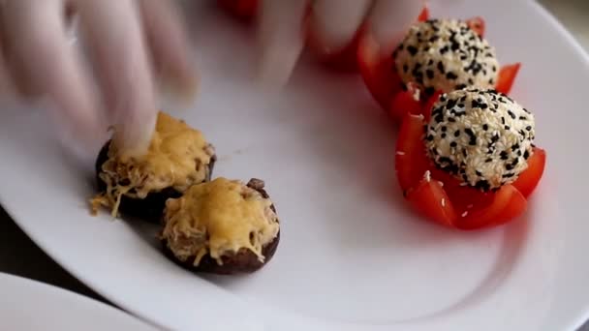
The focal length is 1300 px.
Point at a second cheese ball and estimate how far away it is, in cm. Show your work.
Position in the image: (446, 57)
Edge pixels: (395, 50), (498, 64)
Size in the image = √((498 - 395)² + (64 - 50)²) = 104 px
Physical size ≈ 3.8 cm
Distance = focal length × physical size / size in the image = 1300 × 3.8 / 104 = 47.5 cm
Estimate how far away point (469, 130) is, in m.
0.444
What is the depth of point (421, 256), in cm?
43.9
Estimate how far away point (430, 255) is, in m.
0.441
